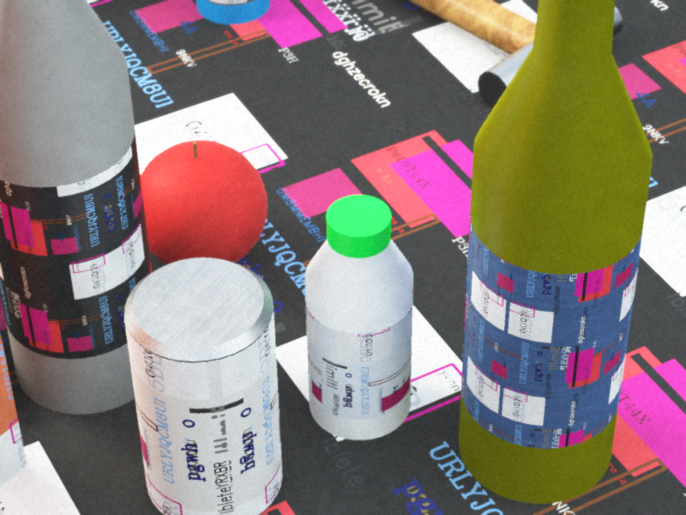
- what depth is the point at <510, 66> at
Measure in cm. Tell me briefly.
- It's about 104.9 cm away.
- Camera-to-bottle seen at <359, 324> range, in cm? Tell me briefly.
- 80.5 cm, roughly.
- Guess how far the can seen at <206, 387> is from the lens. Measure in cm. Tell me briefly.
- 74.7 cm or so.
- Looking at this photo, what's the depth of the point at <603, 221>, in cm? Tell me briefly.
- It's roughly 71.1 cm from the lens.
- depth from camera for the point at <536, 452>
Measure in cm. Tell me briefly.
- 80.3 cm, roughly.
